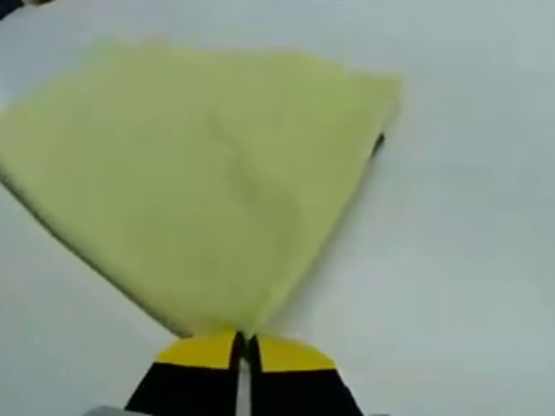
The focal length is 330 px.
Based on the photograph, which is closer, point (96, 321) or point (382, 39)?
point (96, 321)

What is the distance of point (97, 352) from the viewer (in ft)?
0.410

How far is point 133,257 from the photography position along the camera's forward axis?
0.495 ft

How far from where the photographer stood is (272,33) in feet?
1.047

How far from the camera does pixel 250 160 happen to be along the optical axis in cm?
17.5

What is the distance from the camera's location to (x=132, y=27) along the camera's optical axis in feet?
1.336

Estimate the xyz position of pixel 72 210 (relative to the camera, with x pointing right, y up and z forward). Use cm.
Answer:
(-12.6, -0.4, 17.9)

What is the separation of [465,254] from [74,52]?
52.3 centimetres

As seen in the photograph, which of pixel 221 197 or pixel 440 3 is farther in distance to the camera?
pixel 440 3

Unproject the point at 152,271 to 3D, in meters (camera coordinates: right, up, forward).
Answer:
(-0.057, -0.030, 0.145)

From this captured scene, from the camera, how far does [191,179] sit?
0.174 meters

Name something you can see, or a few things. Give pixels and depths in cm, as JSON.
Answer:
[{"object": "garment", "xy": [191, 168], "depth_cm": 17.8}]

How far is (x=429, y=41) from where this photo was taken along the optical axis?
0.935 ft

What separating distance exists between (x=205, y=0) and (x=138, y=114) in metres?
0.327

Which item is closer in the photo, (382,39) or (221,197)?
(221,197)

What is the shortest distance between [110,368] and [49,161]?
176mm

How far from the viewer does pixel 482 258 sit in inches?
5.19

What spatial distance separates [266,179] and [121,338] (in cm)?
10.4
